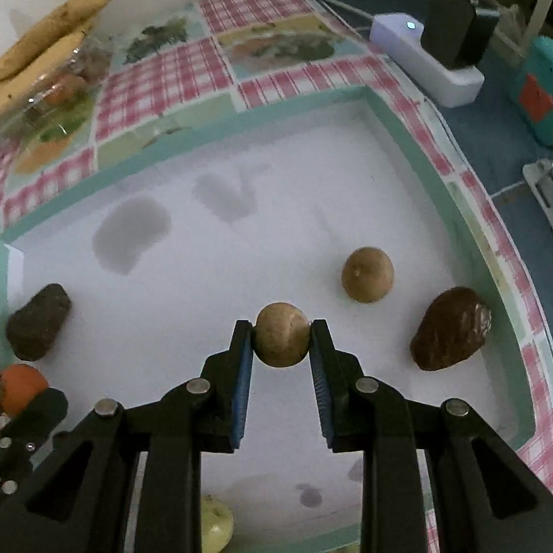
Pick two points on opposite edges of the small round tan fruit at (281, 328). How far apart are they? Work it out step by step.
Physical size ≈ 2.4 cm
Edges: (281, 302), (281, 368)
Size in pixels = 368 − 302 = 66 px
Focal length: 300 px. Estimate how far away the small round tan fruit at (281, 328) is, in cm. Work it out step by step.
Distance = focal length × physical size ÷ size in pixels = 300 × 2.4 ÷ 66 = 10.9 cm
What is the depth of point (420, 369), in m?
0.137
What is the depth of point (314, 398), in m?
0.138
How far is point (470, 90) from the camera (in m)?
0.188
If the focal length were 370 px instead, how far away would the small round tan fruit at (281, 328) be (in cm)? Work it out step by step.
Distance = focal length × physical size ÷ size in pixels = 370 × 2.4 ÷ 66 = 13.5 cm
